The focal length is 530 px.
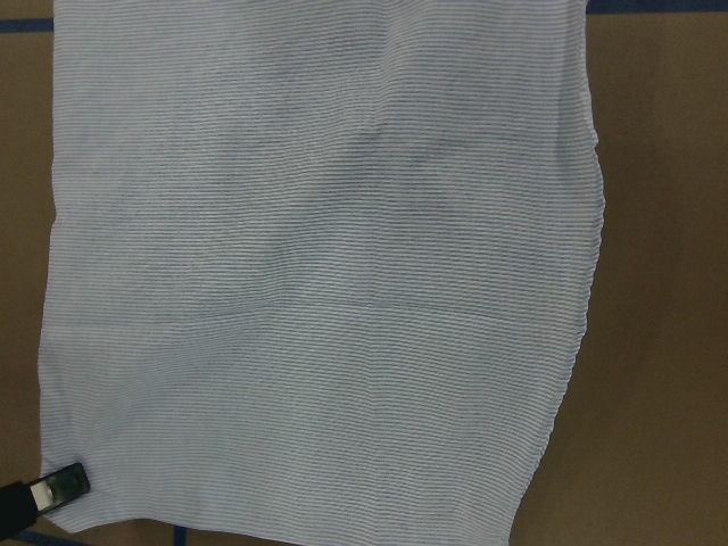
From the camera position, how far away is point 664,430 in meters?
0.304

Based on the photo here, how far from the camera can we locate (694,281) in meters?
0.298

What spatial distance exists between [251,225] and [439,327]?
0.443ft

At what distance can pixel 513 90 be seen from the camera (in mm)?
296

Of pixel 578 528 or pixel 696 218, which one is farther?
pixel 578 528

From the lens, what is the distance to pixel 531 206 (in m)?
0.297

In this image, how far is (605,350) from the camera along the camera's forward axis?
308 mm

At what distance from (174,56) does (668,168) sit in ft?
1.046

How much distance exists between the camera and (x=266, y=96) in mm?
334

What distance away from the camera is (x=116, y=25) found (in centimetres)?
36.8

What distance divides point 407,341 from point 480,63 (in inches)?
6.50

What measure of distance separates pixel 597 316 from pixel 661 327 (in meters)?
0.035

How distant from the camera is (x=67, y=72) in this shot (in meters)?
0.377

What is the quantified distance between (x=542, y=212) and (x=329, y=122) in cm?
13.6

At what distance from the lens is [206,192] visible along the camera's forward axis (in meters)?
0.346

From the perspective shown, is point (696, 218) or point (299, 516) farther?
point (299, 516)

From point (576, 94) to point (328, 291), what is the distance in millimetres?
182

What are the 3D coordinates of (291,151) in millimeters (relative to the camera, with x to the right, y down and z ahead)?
(-46, -74, 328)

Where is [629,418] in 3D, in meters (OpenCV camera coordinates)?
(0.155, 0.086, 0.308)

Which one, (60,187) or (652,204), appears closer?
(652,204)

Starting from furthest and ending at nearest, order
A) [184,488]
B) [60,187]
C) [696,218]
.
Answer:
[60,187]
[184,488]
[696,218]

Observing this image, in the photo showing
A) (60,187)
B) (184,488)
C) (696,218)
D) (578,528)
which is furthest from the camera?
(60,187)

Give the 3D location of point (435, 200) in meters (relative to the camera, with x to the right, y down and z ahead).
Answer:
(0.040, -0.041, 0.305)
